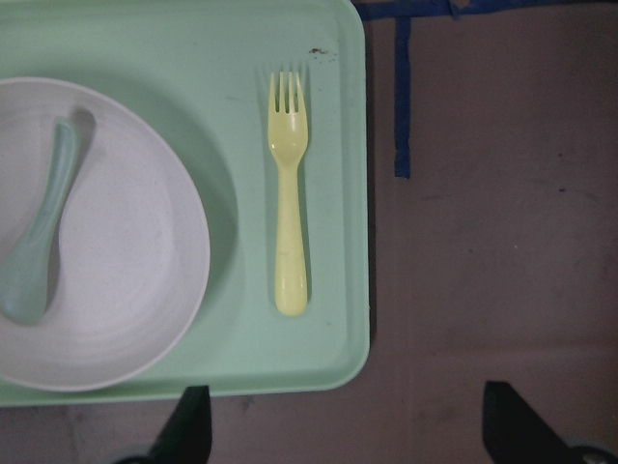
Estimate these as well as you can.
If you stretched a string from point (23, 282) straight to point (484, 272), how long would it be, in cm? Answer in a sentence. The estimated distance from point (484, 272) to point (23, 282) is 31.9 centimeters.
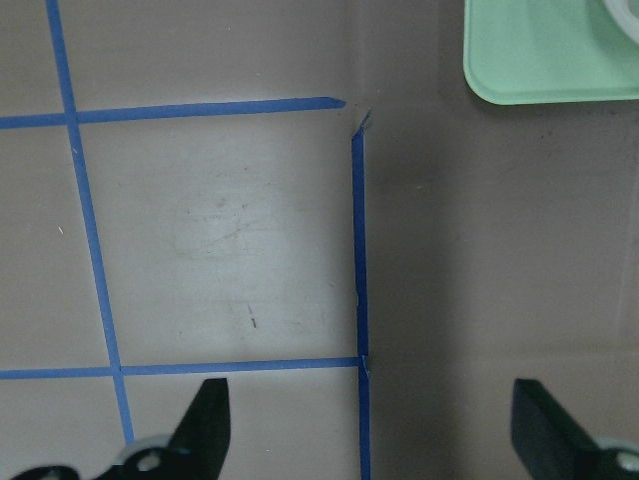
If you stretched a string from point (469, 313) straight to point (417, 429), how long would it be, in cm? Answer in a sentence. The estimated distance from point (417, 429) to point (469, 313) is 12.8 centimeters.
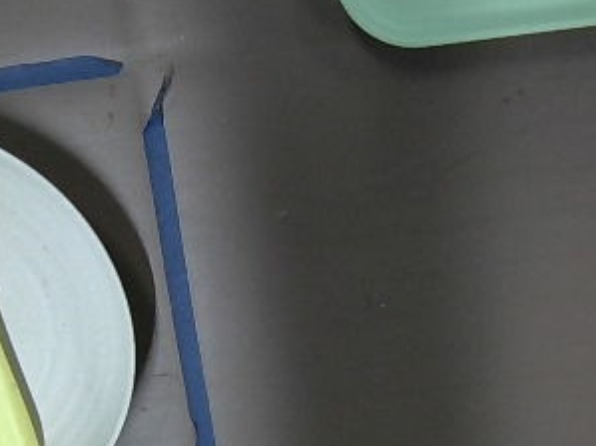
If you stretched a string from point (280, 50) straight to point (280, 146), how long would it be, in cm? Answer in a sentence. The estimated distance from point (280, 146) to point (280, 50) is 4.0 centimeters.
